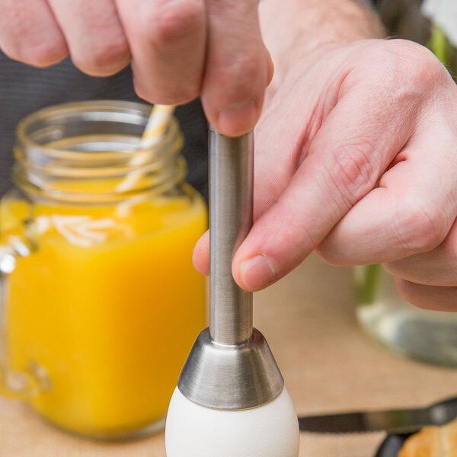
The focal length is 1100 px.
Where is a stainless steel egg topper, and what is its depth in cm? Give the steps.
Pixel: (230, 331)
Endpoints: (230, 137), (230, 409)
Size in pixels = 409 - 137 = 272 px
Physical size ≈ 8.1 cm
Depth = focal length · physical size / size in pixels = 1100 · 8.1 / 272 = 32.8 cm
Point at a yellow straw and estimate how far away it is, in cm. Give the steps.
Pixel: (148, 142)
Endpoints: (123, 191), (167, 105)
Size in pixels = √((167 - 123)² + (191 - 105)²) = 97 px
Physical size ≈ 4.2 cm
Depth = focal length · physical size / size in pixels = 1100 · 4.2 / 97 = 47.6 cm
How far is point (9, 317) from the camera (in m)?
0.501
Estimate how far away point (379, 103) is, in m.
0.363
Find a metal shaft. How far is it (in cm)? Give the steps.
Pixel: (229, 234)
Endpoints: (228, 343), (229, 138)
Size in pixels = √((229 - 228)² + (343 - 138)²) = 205 px
Physical size ≈ 6.0 cm
Depth = focal length · physical size / size in pixels = 1100 · 6.0 / 205 = 32.2 cm
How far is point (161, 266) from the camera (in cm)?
47.7
